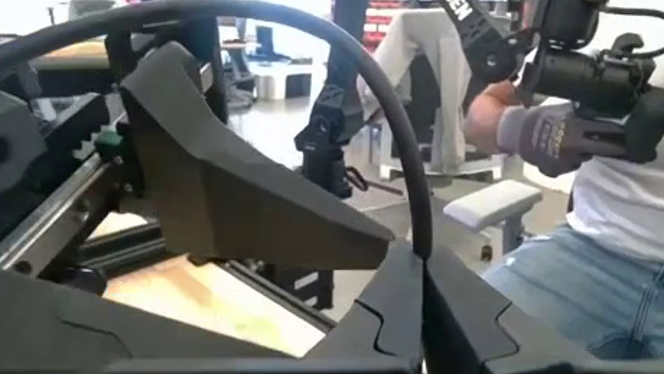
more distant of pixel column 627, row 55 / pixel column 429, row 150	Pixel column 429, row 150
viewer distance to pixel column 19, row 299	8cm
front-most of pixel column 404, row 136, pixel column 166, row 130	Pixel column 404, row 136
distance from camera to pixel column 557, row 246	74cm
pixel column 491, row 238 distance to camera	208cm
